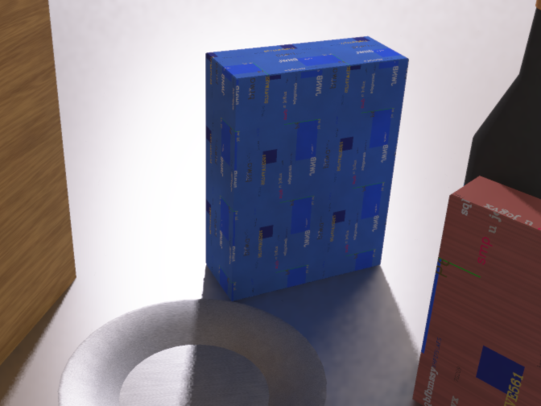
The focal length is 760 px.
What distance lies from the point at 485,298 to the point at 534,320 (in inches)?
1.34

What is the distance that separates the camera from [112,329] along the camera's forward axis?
23.66 inches

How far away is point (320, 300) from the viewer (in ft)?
2.21

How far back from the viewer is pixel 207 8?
1483mm

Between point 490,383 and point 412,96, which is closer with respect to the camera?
point 490,383

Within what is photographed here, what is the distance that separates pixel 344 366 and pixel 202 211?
26.9 centimetres

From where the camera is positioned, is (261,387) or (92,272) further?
(92,272)

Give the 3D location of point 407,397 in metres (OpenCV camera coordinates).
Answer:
(0.104, 0.147, 0.572)

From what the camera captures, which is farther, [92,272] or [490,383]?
[92,272]

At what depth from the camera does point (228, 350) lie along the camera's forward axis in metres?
0.60

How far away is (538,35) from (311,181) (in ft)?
0.75

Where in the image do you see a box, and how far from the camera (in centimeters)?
(510, 300), 47.8 centimeters

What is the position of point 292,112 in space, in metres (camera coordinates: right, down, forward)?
(0.018, -0.072, 0.600)

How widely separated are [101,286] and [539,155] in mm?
390

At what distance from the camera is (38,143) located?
584 mm

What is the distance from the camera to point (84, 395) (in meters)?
0.54

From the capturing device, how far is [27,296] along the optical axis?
60.8cm

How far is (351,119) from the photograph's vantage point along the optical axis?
2.062 ft
